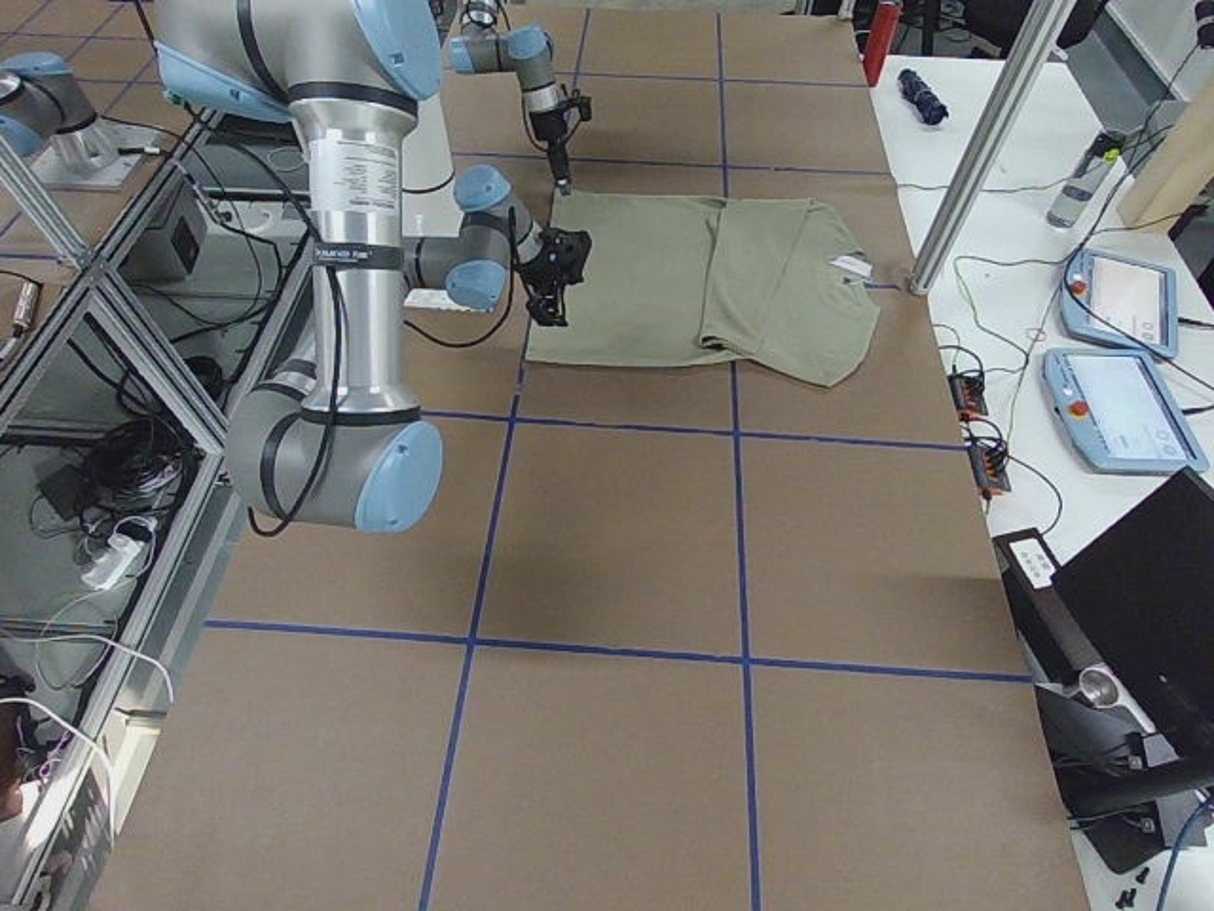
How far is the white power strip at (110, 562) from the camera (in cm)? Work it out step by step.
True size ≈ 16.0 cm
Opposite edges: (88, 583), (131, 540)
Size in the image = √((131 − 88)² + (583 − 540)²) = 61 px
Focal length ≈ 700 px
Depth = focal length × true size / size in the image = 700 × 16.0 / 61 = 183.6 cm
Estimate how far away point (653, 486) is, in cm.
117.2
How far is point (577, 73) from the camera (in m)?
1.952
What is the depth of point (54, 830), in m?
1.540
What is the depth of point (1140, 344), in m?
1.464
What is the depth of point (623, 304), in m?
1.416
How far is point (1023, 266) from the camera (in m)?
1.655
